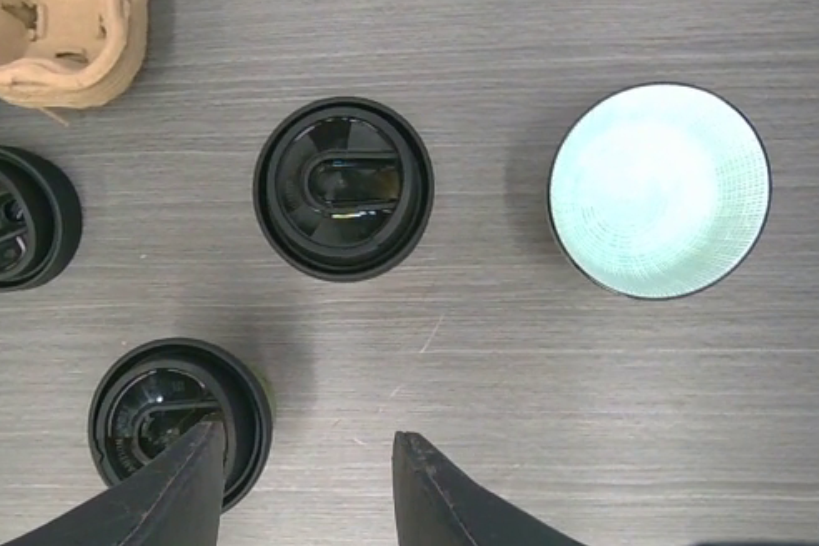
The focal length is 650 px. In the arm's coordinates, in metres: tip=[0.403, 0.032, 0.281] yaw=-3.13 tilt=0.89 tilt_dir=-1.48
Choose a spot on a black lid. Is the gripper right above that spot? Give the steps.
Black lid: pixel (342, 170)
Where the gripper would land: (354, 397)
Offset right in the picture ≈ -0.002 m
Offset up in the picture ≈ 0.111 m
Picture right, in the arm's axes = (cos(yaw), sin(yaw)) = (cos(-3.13), sin(-3.13)) = (-1.000, -0.012)
Picture up, in the arm's axes = (-sin(yaw), cos(yaw)) = (0.012, -1.000)
Move = offset right × picture right + offset up × picture up = -0.002 × (-1.000, -0.012) + 0.111 × (0.012, -1.000) = (0.003, -0.111) m
Target = tip + move = (0.403, 0.032) + (0.003, -0.111) = (0.406, -0.079) m
Distance to move = √(0.003² + (-0.111)²) = 0.111 m
Lined up (within 0.02 m)? 0.111 ≥ 0.02, so no
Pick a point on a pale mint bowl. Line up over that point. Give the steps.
Pale mint bowl: pixel (660, 187)
Where the gripper would land: (354, 397)
Offset right in the picture ≈ 0.176 m
Offset up in the picture ≈ 0.123 m
Picture right, in the arm's axes = (cos(yaw), sin(yaw)) = (cos(-3.13), sin(-3.13)) = (-1.000, -0.012)
Picture up, in the arm's axes = (-sin(yaw), cos(yaw)) = (0.012, -1.000)
Move = offset right × picture right + offset up × picture up = 0.176 × (-1.000, -0.012) + 0.123 × (0.012, -1.000) = (-0.175, -0.125) m
Target = tip + move = (0.403, 0.032) + (-0.175, -0.125) = (0.228, -0.093) m
Distance to move = √((-0.175)² + (-0.125)²) = 0.215 m
Lined up before the move (within 0.02 m)? 0.215 ≥ 0.02, so no
